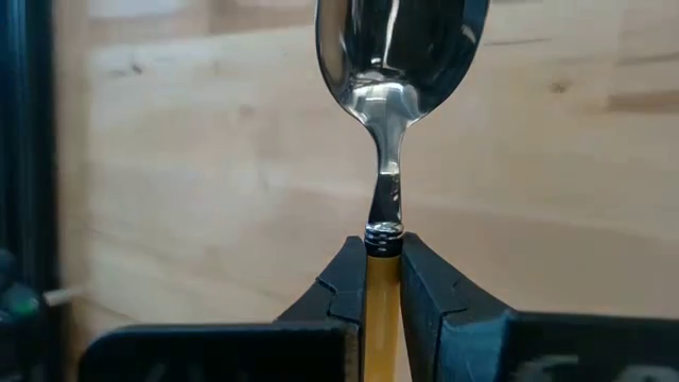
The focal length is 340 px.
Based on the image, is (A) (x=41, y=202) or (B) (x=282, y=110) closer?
(B) (x=282, y=110)

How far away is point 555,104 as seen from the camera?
5.34 inches

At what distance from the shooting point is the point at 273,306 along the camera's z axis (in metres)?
0.209

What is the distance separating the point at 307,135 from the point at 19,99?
0.301 meters

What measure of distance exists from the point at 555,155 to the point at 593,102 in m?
0.023

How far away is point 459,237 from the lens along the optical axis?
15.6cm

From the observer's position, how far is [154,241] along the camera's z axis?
258mm

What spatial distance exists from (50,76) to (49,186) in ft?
0.323

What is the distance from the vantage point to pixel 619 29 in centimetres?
12.5

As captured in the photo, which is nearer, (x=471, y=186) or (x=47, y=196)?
(x=471, y=186)

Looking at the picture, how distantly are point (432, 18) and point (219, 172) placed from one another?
6.73 inches

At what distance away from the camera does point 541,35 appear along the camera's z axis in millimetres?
136

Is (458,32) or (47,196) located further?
(47,196)

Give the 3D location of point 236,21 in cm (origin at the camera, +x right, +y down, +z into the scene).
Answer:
(-6.6, -10.3, 20.6)

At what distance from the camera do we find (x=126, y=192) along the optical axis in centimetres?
26.9

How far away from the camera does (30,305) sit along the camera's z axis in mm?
306

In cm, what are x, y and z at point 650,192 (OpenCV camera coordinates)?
(11.1, 0.0, 12.4)
